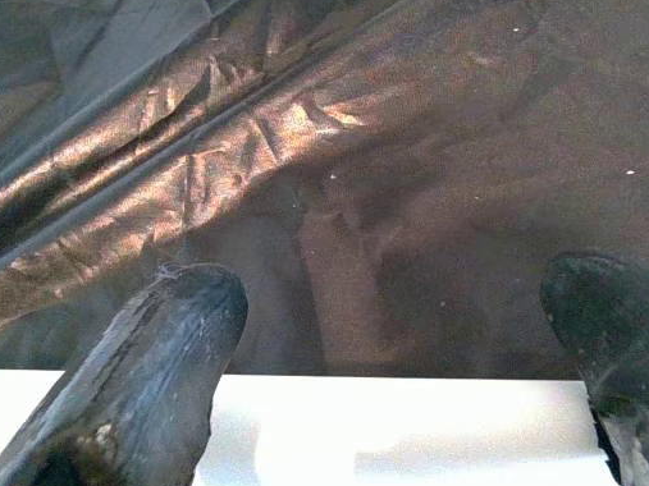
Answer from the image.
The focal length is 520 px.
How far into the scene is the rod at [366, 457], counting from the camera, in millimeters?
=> About 97 millimetres from the camera.
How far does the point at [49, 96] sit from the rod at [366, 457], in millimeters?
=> roughly 179 millimetres
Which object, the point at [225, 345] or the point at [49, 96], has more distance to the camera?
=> It would be the point at [49, 96].
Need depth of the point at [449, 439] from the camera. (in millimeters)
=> Depth: 96 millimetres.
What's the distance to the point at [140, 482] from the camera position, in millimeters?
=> Depth: 65 millimetres.
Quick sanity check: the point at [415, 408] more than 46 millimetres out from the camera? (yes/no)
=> Yes.
